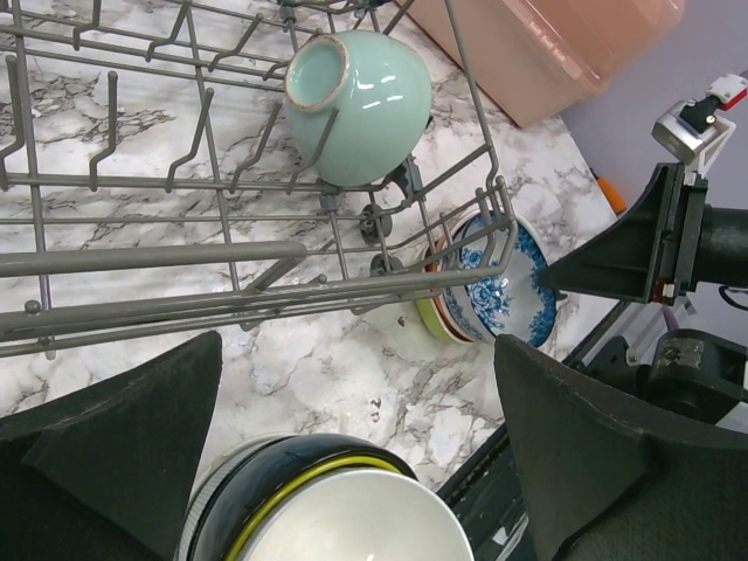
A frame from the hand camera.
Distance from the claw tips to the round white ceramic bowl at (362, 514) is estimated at 10.9 cm.
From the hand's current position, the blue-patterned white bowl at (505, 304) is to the right.
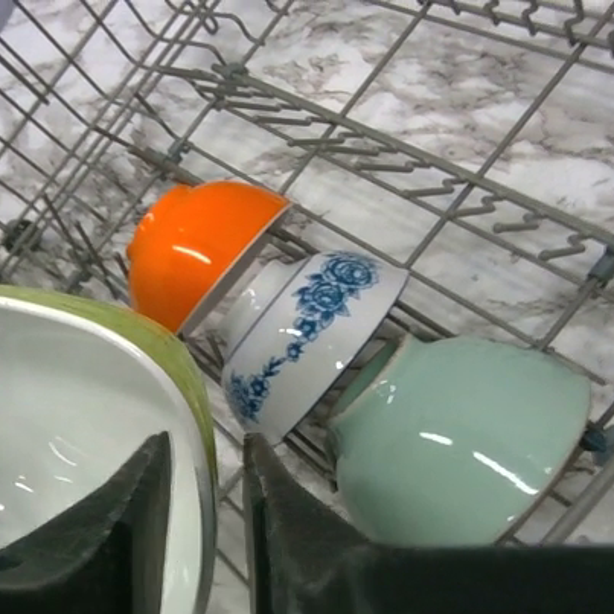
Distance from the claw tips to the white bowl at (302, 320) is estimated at 12.3 cm.
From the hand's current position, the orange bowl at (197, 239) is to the left.
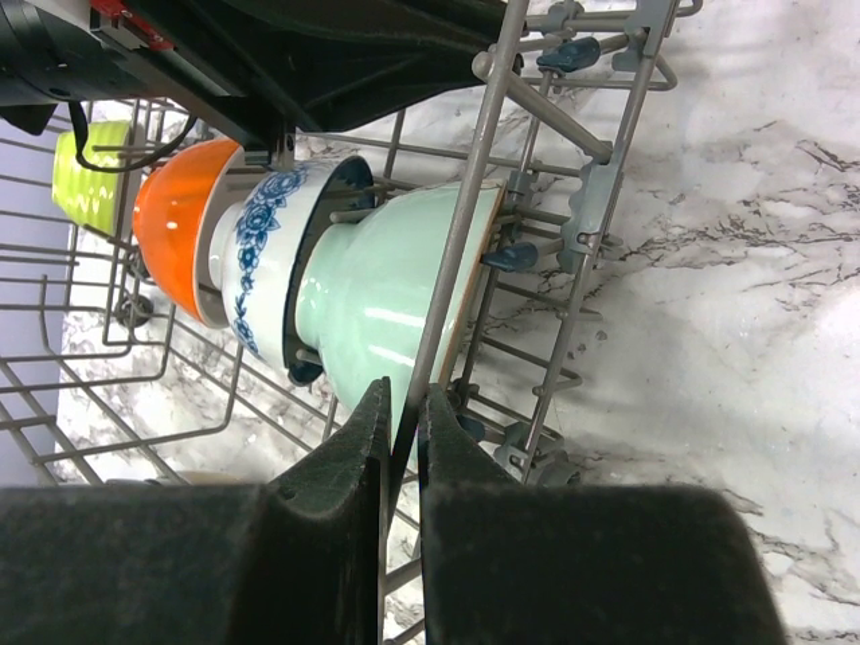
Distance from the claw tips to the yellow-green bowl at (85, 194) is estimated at 41.0 cm.
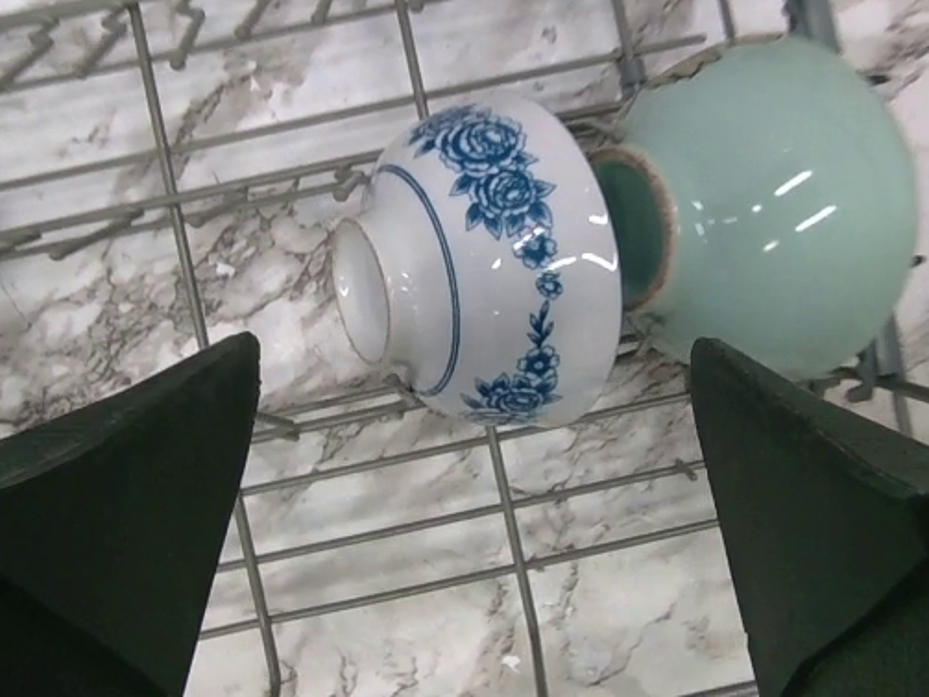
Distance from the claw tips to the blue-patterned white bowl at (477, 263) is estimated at 5.6 cm.
